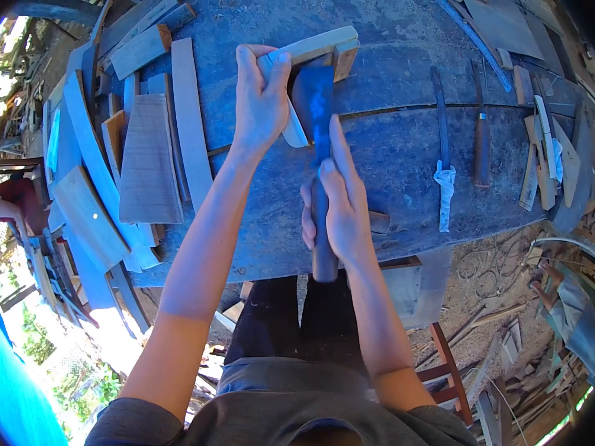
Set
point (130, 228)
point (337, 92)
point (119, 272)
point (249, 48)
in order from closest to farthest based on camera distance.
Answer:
point (249, 48), point (337, 92), point (130, 228), point (119, 272)

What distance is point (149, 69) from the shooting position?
337 mm

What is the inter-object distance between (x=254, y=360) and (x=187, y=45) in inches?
25.60

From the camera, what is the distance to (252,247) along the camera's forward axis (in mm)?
440

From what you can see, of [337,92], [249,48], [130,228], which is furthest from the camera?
[130,228]

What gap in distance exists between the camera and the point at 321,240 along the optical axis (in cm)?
25.9

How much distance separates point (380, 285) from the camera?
249 mm

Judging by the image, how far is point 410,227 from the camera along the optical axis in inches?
15.37

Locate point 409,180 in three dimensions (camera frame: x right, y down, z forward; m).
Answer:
(0.197, -0.075, 0.363)

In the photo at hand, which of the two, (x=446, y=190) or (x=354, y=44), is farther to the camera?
(x=446, y=190)

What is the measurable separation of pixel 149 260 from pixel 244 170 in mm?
375

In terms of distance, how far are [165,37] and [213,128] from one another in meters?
0.24

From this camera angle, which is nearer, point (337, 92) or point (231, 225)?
point (231, 225)

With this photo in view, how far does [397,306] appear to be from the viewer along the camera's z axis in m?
0.65

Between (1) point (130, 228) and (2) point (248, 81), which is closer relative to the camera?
(2) point (248, 81)

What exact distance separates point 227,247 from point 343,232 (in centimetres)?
12.6

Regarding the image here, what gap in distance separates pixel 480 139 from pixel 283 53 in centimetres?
36.6

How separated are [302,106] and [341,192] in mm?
111

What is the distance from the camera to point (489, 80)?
0.27 meters

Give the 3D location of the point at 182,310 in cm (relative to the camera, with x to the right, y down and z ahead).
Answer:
(-12.7, 9.8, 21.8)

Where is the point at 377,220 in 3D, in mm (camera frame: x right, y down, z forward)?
(135, -4, 371)

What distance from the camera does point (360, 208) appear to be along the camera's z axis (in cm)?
22.7

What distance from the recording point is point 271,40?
0.31 m
